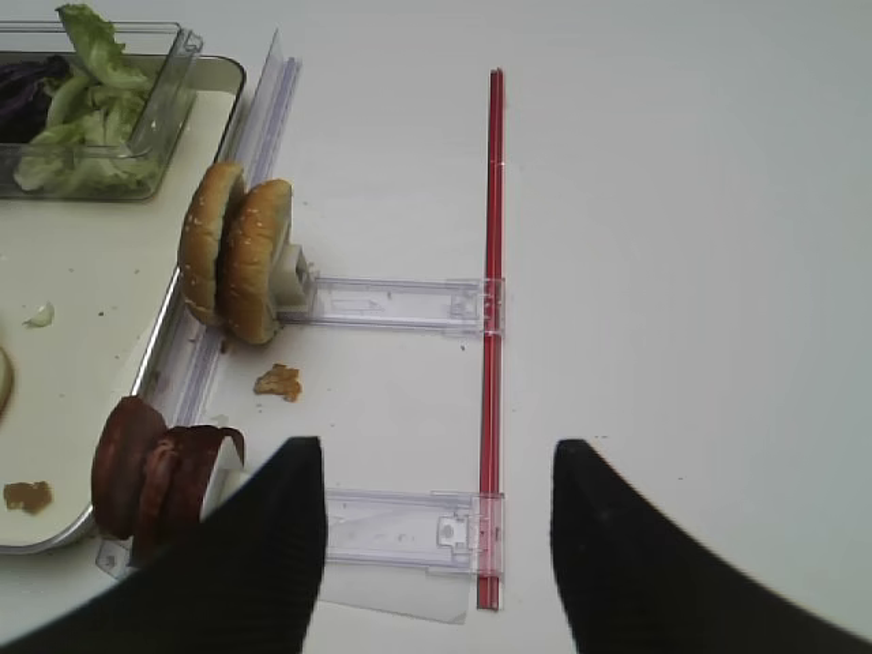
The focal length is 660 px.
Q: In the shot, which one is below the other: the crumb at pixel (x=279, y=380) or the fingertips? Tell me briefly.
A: In the shot, the fingertips are below the crumb at pixel (x=279, y=380).
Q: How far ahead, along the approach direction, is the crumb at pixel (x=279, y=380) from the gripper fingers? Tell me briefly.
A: The crumb at pixel (x=279, y=380) is 23.2 cm ahead.
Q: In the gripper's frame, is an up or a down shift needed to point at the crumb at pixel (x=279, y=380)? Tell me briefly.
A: Shift down.
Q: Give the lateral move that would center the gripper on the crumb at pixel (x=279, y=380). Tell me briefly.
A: From here, 8.8 cm left.
